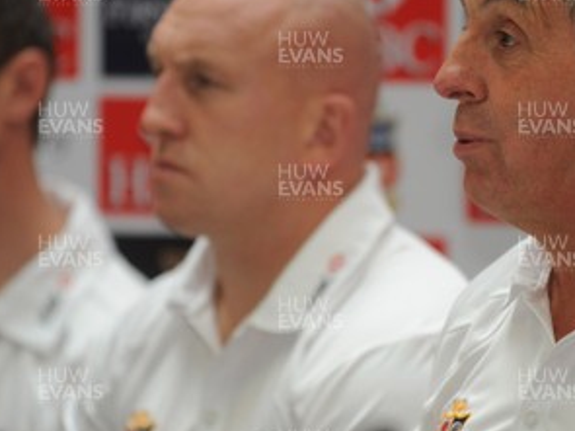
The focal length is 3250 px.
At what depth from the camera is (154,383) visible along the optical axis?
5.17 meters

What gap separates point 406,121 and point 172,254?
30.3 inches

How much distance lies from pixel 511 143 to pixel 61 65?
297 centimetres

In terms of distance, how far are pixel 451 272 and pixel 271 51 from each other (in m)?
0.45

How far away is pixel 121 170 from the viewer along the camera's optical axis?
267 inches

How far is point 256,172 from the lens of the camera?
5069 mm

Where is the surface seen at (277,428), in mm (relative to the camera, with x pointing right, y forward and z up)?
(-14, 4793, -314)

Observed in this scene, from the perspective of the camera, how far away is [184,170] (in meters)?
5.07

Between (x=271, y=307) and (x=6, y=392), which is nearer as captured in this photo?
(x=271, y=307)

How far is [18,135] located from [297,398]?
5.60 feet

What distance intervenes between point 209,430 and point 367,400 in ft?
1.32

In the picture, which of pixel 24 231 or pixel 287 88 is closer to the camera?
pixel 287 88

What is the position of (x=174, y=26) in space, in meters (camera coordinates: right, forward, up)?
(-0.18, 5.09, 0.30)

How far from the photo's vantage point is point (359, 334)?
4774 mm

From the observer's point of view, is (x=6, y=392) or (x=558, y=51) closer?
(x=558, y=51)

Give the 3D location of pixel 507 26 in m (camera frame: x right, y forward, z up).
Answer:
(0.27, 3.92, 0.23)

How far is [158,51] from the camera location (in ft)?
16.8

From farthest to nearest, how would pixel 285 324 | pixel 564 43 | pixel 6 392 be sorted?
pixel 6 392 > pixel 285 324 > pixel 564 43

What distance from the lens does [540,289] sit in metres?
4.02

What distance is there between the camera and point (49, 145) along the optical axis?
22.5 feet

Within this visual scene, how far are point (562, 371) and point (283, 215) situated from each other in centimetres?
130

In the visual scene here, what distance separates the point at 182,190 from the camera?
16.6 ft

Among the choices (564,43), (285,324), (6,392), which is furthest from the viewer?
(6,392)
